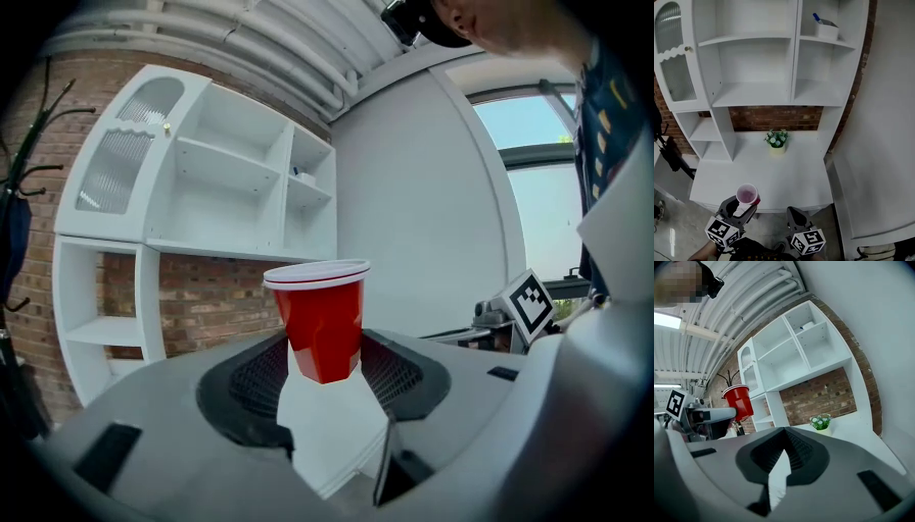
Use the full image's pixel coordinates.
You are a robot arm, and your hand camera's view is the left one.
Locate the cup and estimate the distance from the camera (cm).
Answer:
(322, 317), 8.5 cm

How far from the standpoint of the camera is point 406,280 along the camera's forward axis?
0.785 m

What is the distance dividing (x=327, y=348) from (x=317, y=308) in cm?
3.0

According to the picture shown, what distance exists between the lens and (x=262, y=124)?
56.1cm

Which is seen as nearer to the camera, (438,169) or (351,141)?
(438,169)

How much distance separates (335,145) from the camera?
4.051 ft

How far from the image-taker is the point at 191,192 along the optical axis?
0.490 metres

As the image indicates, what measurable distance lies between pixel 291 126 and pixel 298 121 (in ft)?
2.257

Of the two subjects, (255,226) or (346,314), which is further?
(255,226)

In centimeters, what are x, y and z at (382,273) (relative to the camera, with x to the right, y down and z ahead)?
(32.8, 8.9, 88.3)

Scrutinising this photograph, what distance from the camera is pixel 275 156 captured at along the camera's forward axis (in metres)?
0.620

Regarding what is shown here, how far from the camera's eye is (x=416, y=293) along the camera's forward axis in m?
0.740

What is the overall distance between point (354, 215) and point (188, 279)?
3.363 feet

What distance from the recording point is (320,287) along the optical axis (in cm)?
7.8

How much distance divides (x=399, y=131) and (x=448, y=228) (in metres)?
0.764

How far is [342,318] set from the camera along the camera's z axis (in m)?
0.088

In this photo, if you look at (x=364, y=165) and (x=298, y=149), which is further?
(x=364, y=165)

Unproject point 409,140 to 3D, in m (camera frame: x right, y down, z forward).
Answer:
(0.532, -0.765, 0.775)
